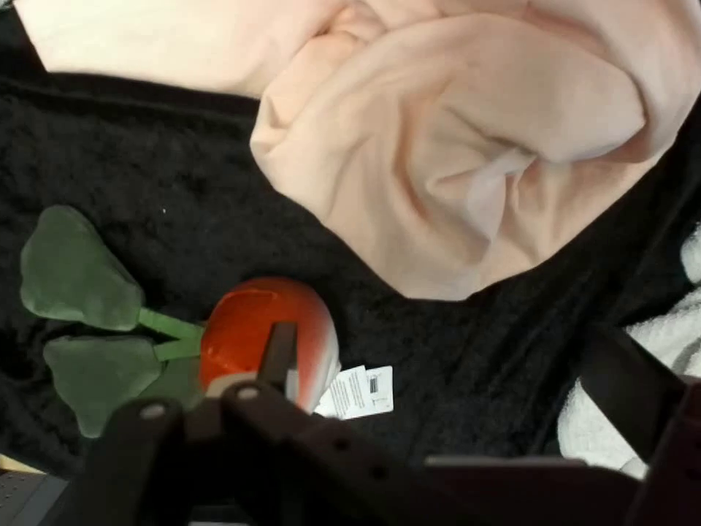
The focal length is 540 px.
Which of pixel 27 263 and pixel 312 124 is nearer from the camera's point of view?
pixel 312 124

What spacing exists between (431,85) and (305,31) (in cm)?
7.2

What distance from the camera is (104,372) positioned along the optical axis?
0.32 meters

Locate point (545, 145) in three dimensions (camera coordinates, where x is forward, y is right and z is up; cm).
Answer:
(19.4, 7.0, 4.2)

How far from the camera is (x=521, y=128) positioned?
0.20 m

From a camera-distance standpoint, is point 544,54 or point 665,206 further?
point 665,206

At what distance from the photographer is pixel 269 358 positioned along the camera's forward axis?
0.432ft

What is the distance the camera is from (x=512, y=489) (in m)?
0.09

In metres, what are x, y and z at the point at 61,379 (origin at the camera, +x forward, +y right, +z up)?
(0.326, -0.177, -0.072)

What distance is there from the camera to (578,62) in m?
0.19

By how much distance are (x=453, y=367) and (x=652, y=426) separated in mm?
201

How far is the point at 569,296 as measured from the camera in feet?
1.02

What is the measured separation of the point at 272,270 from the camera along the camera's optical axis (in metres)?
0.31

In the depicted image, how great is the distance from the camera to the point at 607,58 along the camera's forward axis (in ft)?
0.63

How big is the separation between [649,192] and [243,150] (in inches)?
8.67

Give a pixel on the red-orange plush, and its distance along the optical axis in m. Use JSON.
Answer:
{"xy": [237, 313], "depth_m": 0.267}

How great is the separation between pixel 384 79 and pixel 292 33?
0.06m

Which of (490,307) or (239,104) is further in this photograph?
(490,307)
